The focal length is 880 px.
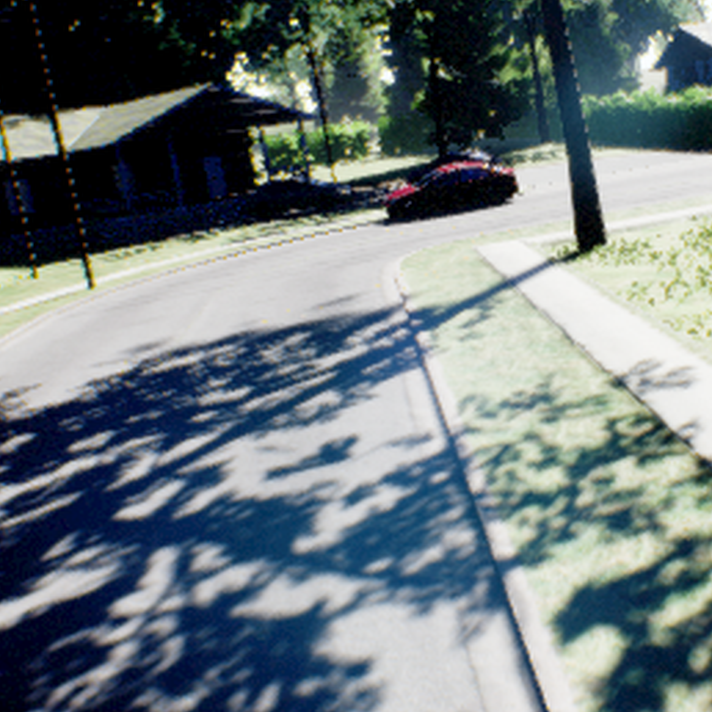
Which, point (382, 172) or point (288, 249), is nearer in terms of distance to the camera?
point (288, 249)

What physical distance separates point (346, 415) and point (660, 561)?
587cm

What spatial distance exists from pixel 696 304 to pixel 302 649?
9.04m

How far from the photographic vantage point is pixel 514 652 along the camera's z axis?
6205mm

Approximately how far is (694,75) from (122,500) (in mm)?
48527

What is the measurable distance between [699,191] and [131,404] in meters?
18.8

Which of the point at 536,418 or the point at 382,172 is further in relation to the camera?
the point at 382,172

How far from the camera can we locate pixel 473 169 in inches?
1251

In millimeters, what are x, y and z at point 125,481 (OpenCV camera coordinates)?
(-2469, 1320, 11255)

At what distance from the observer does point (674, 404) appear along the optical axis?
30.7 feet

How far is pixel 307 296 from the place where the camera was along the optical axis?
20755 mm

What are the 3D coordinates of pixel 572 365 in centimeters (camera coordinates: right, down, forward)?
(287, 11, 1141)

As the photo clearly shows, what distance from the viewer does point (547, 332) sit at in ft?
43.4

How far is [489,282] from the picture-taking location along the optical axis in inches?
697

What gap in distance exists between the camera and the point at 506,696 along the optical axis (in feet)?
19.0

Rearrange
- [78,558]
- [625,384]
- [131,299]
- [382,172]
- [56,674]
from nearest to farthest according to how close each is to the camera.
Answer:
[56,674] → [78,558] → [625,384] → [131,299] → [382,172]

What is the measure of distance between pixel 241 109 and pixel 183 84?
16.4m

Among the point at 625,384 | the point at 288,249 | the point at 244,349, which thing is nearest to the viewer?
the point at 625,384

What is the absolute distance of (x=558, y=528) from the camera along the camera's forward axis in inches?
291

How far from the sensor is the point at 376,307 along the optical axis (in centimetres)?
1811

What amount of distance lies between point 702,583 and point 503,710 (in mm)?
1635

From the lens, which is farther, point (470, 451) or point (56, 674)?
point (470, 451)

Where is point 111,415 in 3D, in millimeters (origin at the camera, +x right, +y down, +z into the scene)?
(-3355, 723, 14218)
